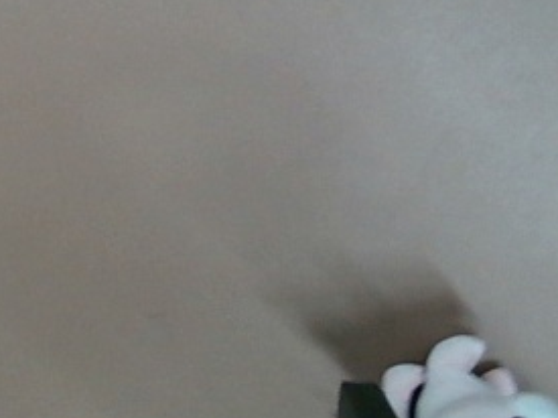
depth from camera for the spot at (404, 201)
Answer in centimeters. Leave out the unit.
64.0
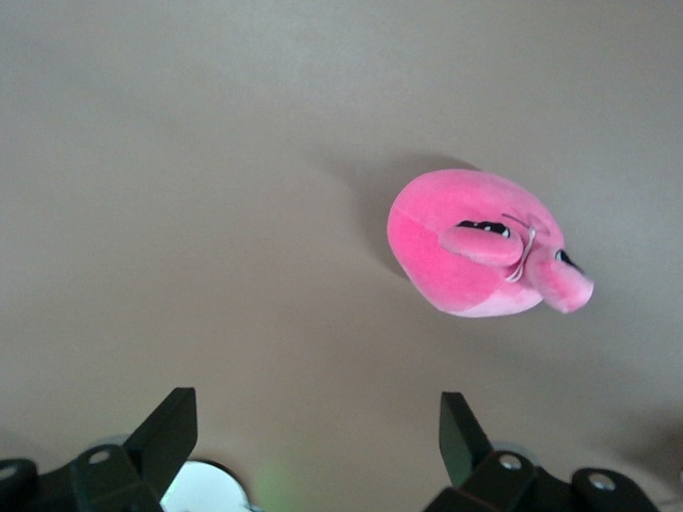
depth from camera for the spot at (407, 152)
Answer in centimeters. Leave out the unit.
46.5
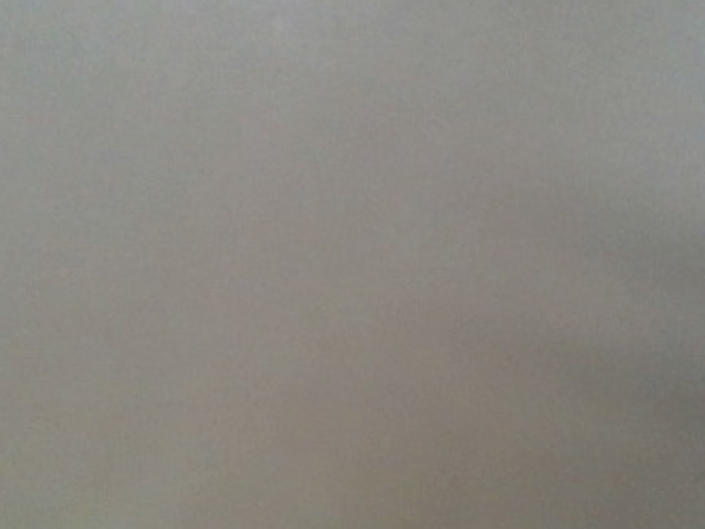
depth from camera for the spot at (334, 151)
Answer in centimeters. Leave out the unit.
60.2
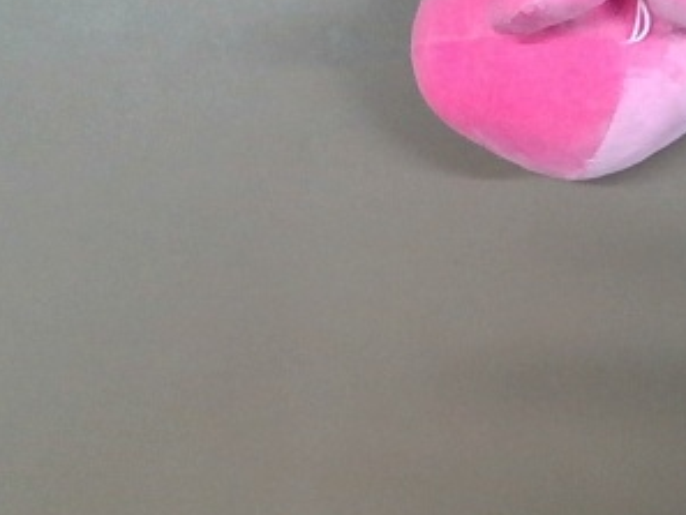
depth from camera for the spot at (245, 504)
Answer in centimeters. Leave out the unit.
66.3
